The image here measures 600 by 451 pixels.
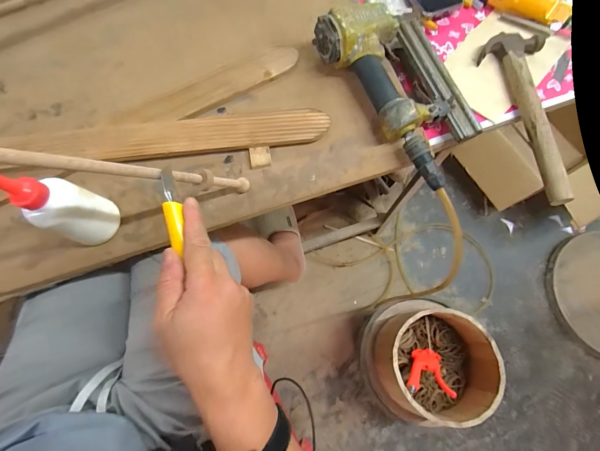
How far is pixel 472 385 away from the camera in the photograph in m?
0.658

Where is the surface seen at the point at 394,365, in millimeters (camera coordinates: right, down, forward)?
(183, 270, 607)

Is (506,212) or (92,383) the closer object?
(92,383)

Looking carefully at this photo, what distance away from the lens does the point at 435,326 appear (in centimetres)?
72.7

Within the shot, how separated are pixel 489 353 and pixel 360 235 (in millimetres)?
517

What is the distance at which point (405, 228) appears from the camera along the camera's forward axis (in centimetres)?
105.4

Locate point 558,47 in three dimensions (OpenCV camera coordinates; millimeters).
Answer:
(400, -274, 486)

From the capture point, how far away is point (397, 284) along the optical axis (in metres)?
1.016

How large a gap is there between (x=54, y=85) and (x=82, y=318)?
35.1 cm

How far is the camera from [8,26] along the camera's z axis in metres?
0.491

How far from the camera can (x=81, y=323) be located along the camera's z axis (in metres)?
0.455

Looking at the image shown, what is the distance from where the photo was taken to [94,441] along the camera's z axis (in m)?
0.326

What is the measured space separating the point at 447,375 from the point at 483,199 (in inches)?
23.80

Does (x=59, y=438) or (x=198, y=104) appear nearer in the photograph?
(x=59, y=438)

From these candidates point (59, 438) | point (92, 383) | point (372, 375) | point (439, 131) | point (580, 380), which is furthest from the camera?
point (580, 380)

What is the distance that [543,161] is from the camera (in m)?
0.422

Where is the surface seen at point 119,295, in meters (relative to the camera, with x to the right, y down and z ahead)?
(-0.283, 0.109, 0.491)

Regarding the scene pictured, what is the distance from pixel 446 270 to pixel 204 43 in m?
0.934

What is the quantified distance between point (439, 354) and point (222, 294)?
635mm

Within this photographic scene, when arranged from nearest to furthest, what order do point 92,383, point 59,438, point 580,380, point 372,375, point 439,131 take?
point 59,438, point 92,383, point 439,131, point 372,375, point 580,380

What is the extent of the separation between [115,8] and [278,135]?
36.3cm

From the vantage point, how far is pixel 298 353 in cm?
94.4

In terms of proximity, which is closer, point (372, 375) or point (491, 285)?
point (372, 375)
